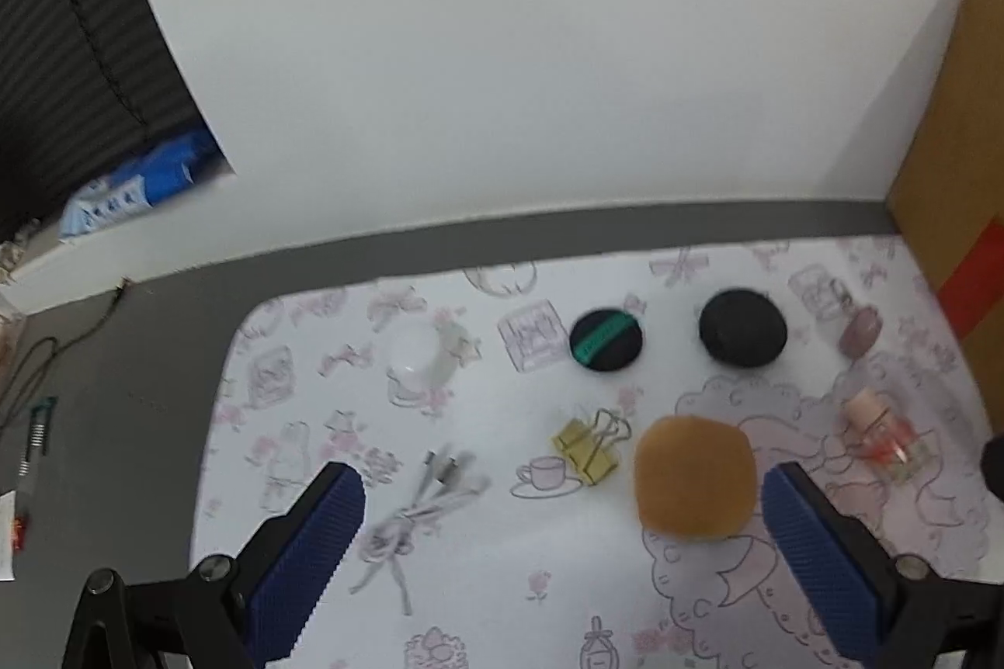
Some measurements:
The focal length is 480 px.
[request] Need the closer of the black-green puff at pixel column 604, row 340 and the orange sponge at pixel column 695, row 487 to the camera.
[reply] the orange sponge
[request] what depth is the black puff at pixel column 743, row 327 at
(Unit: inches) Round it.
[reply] ~10in
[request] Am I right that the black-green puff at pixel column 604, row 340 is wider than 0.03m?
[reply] yes
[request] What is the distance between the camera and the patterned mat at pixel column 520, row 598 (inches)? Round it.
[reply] ~8in
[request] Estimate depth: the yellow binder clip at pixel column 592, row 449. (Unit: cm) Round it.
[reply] ~23cm
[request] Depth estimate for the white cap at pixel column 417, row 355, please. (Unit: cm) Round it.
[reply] ~25cm
